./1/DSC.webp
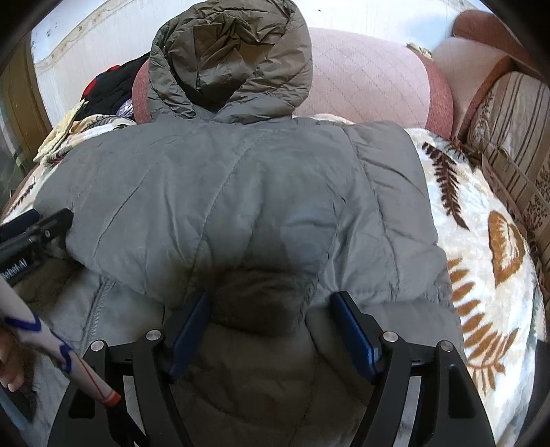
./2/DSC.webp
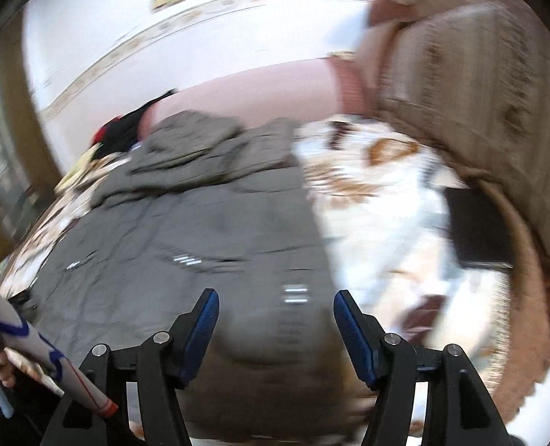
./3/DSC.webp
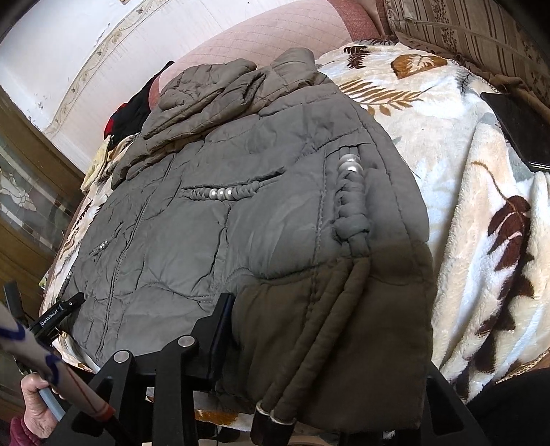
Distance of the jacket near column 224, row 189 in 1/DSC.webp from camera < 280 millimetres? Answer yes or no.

yes

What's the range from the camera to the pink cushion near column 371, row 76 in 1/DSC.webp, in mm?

283 millimetres

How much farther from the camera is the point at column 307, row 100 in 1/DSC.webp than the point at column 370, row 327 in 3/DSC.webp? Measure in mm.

280 millimetres

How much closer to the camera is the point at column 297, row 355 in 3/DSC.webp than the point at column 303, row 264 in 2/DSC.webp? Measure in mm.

120 millimetres

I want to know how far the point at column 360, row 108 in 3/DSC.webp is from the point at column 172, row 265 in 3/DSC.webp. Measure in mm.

196 millimetres

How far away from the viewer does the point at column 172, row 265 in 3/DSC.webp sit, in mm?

154 millimetres

